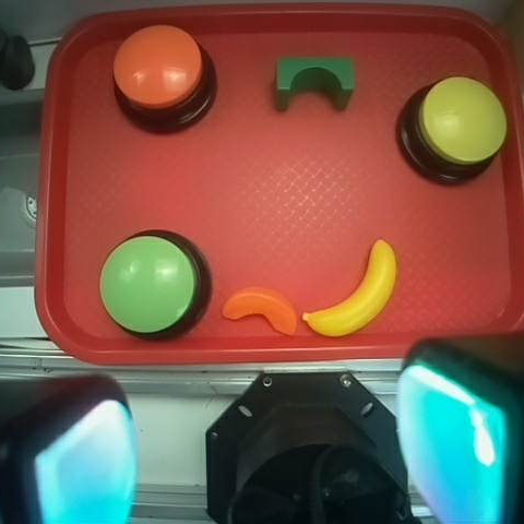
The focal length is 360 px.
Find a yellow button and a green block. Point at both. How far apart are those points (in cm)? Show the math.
Yellow button: pixel (462, 115), depth ≈ 26.6 cm
Green block: pixel (329, 75), depth ≈ 28.0 cm
Offset in the image plane ≈ 10.6 cm
Depth offset = 28.0 − 26.6 = 1.4 cm
Distance = √(offset in the image plane² + depth offset²) = √(10.6² + 1.4²) = 10.7 cm
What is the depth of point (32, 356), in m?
0.28
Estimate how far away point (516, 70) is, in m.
0.29
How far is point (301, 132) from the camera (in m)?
0.30
